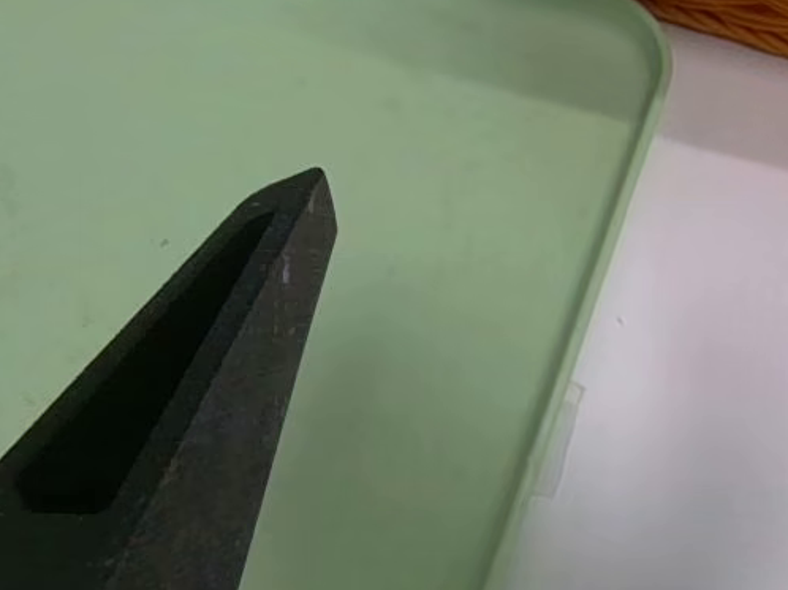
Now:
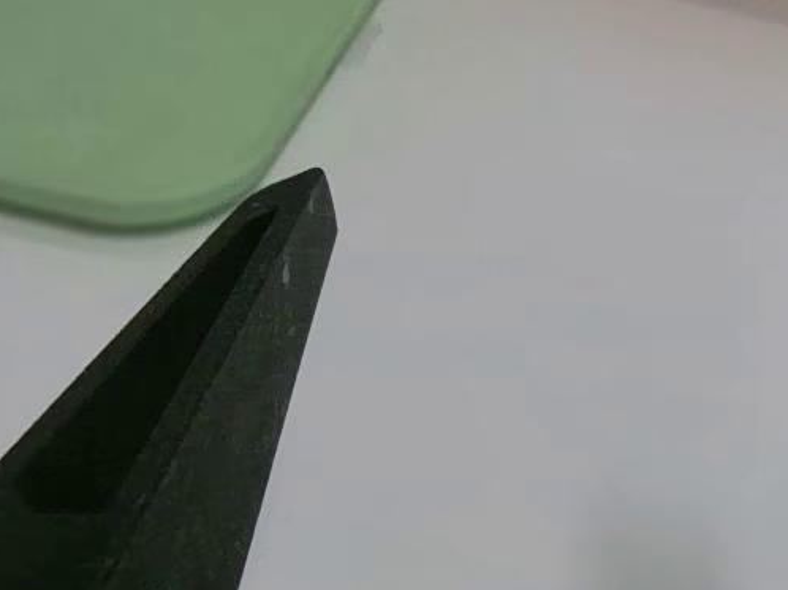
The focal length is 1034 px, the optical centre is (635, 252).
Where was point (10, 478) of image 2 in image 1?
on the gripper
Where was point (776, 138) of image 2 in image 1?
out of view
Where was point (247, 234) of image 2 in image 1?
on the gripper
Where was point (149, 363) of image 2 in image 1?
on the gripper
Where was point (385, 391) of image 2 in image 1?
out of view
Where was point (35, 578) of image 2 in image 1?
on the gripper
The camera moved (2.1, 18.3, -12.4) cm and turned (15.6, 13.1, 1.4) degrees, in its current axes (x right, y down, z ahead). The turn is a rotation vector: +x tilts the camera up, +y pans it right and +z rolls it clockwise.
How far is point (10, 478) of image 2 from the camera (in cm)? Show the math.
In image 1: it moves with the camera, so can't triangulate
Depth by eye ~ 7.8 cm
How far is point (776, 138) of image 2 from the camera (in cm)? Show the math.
In image 1: out of view, so can't triangulate
Depth by eye ~ 36.6 cm
